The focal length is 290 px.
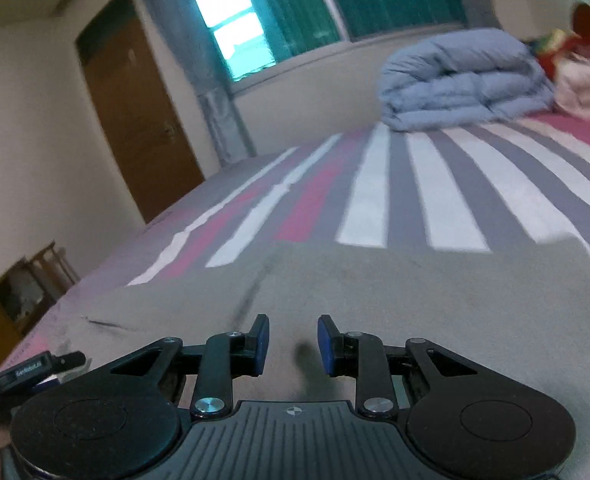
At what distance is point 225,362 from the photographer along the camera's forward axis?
0.07m

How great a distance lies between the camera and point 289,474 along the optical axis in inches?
1.43

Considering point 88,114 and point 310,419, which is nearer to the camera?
point 310,419

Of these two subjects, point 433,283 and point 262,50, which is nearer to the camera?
point 433,283

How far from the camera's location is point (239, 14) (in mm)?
1329

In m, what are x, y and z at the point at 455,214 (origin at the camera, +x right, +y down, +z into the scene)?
(0.158, -0.027, 0.250)

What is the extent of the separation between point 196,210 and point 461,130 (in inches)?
25.74

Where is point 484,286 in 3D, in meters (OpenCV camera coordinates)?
(0.126, 0.030, 0.158)

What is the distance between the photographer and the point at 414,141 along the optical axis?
0.55 m

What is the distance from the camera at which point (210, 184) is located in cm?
97.2

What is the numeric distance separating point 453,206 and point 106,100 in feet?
7.85

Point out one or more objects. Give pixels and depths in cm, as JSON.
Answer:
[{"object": "striped bedspread", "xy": [375, 201], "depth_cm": 33.9}, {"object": "folded blue quilt", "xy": [463, 79], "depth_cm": 53.5}]

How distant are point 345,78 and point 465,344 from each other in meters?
1.56

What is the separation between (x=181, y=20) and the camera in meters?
1.21

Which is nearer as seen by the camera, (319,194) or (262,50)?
(319,194)

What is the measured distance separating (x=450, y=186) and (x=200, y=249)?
35.7 cm

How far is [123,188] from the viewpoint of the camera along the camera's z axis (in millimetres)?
2044

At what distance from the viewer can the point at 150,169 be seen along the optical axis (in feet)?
6.14
